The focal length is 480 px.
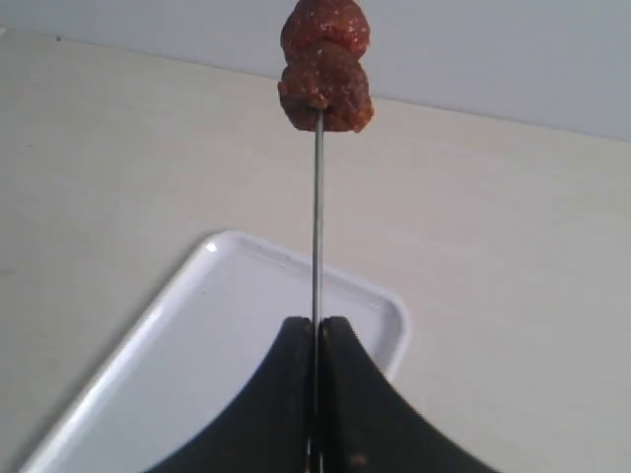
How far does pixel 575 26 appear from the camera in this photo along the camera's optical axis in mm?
385

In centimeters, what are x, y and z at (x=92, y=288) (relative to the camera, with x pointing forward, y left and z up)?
(43.7, 19.7, -6.4)

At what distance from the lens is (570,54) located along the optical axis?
40.6 cm

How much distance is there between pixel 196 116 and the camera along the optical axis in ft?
1.88

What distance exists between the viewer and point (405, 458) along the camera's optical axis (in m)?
0.06

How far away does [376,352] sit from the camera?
0.35 meters

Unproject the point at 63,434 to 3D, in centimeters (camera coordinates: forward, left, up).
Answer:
(34.5, 17.6, -15.3)

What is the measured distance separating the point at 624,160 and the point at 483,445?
0.909ft

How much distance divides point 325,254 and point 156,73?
0.39m

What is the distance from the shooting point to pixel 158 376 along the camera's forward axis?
0.37 meters

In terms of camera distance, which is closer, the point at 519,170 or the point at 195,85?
the point at 519,170

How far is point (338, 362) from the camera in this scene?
0.09 meters

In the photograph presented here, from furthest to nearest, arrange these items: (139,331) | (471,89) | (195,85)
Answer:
(195,85) → (471,89) → (139,331)

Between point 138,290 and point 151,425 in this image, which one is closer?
point 151,425

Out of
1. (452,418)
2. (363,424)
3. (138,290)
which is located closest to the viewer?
(363,424)

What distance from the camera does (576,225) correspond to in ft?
1.28

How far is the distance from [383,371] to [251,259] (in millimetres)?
150

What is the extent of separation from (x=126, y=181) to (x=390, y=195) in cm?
28.1

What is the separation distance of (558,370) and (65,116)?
0.60 m

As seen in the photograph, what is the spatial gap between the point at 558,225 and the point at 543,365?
121 millimetres

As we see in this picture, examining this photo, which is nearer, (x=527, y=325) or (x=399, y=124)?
(x=527, y=325)

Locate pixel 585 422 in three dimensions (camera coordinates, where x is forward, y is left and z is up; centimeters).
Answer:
(30.1, -16.7, -12.6)

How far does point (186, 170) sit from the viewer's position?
1.690ft
